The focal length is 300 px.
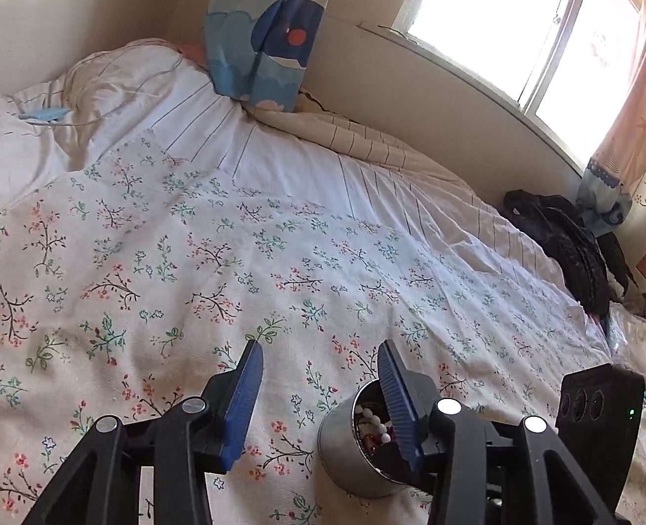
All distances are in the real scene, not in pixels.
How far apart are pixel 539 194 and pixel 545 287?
0.640m

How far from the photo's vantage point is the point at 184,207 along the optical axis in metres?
0.353

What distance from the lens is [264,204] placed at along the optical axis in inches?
18.62

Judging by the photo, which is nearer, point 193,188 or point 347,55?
point 193,188

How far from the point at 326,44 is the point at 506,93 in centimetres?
78.8

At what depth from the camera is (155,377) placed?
208 millimetres

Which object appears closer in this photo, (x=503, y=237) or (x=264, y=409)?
(x=264, y=409)

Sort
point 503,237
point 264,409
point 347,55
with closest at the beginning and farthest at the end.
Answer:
point 264,409 < point 503,237 < point 347,55

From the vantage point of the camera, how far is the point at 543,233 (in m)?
0.822

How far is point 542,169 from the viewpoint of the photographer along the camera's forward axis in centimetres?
103.6

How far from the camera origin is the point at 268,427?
0.670 feet

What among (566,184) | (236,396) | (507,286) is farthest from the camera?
(566,184)

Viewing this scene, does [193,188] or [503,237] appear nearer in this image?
[193,188]

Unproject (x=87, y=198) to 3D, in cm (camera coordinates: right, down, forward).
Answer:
(-28.5, -8.0, 28.2)

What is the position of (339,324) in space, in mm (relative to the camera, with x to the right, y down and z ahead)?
(18, 66, 323)

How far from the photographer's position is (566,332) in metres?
0.542

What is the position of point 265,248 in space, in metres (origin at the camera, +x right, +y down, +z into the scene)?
(-0.073, -0.018, 0.383)

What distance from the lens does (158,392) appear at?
20.2 centimetres

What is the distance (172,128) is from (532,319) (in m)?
0.828

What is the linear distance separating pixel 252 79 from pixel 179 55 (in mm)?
223

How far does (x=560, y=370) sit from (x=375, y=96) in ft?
3.146

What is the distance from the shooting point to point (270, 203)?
0.482 meters

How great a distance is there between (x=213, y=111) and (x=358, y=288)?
0.536 metres
